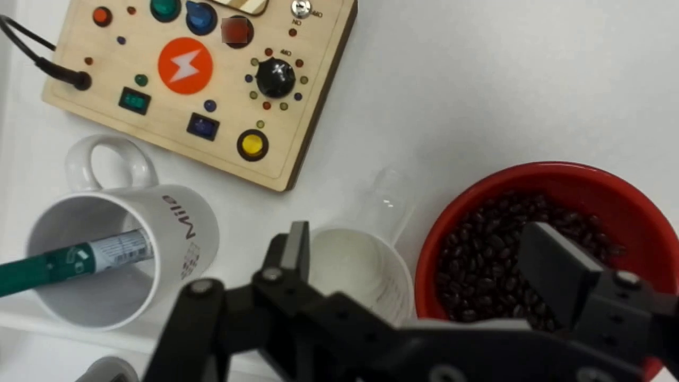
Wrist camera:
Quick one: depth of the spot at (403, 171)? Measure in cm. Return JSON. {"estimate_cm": 30.2}
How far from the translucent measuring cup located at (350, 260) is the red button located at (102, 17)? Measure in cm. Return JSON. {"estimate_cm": 25.5}
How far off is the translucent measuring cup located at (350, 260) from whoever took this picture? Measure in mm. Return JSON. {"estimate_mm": 313}
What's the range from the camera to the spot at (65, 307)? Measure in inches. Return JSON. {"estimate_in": 9.0}
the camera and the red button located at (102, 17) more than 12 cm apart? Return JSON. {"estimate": true}
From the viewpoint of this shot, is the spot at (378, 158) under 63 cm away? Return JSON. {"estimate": true}
